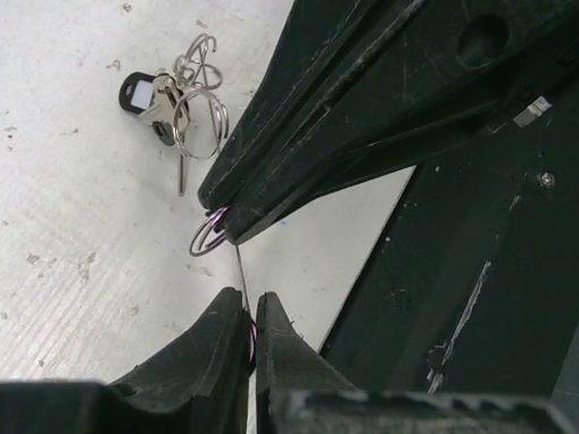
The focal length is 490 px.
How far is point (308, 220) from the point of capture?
28.1cm

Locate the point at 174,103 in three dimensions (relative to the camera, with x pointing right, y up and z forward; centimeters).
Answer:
(-6.5, 6.3, 27.8)

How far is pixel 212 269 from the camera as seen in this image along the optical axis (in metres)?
0.261

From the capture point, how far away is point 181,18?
11.50 inches

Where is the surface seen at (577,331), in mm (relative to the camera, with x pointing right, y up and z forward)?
(178, -71, 306)

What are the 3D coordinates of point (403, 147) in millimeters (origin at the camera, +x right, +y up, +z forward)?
(32, 20, 143)

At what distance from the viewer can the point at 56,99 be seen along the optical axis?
0.862 ft

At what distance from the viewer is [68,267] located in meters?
0.244

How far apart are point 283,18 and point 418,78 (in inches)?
9.13

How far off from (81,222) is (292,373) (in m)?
0.203

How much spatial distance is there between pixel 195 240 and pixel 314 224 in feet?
0.225

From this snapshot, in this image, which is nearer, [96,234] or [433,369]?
[96,234]

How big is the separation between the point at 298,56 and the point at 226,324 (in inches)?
2.44

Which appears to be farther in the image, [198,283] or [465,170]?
[465,170]

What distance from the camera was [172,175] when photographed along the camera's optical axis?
0.268 metres

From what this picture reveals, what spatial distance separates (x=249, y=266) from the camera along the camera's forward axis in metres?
0.267

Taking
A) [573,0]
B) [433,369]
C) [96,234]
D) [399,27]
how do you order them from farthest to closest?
1. [433,369]
2. [96,234]
3. [399,27]
4. [573,0]

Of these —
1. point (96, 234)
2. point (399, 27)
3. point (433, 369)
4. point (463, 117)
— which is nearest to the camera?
point (399, 27)

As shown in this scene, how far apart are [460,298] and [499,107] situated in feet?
0.601

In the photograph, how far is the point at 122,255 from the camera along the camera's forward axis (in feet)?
0.826

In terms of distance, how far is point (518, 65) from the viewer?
116 millimetres

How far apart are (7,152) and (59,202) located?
38 millimetres

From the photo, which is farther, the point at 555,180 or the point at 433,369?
the point at 555,180
